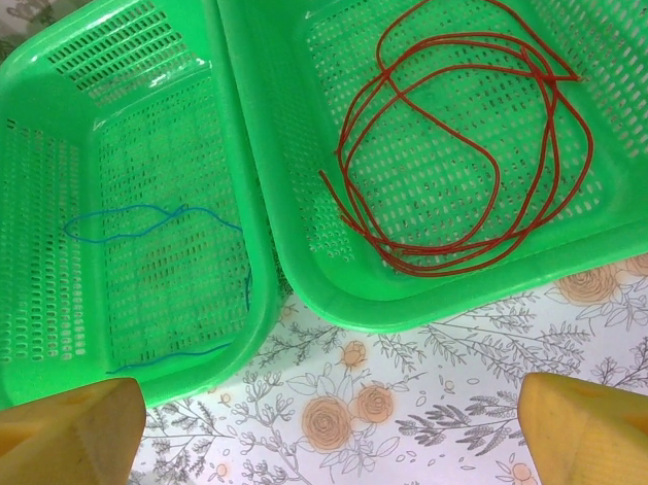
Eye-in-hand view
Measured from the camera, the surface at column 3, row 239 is 35.6 cm away.
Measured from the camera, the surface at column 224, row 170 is 39.7 cm away.
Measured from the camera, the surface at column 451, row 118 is 33.5 cm away.
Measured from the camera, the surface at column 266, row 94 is 30.0 cm away.
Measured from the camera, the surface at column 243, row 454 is 32.1 cm away.
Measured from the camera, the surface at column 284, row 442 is 31.3 cm away.
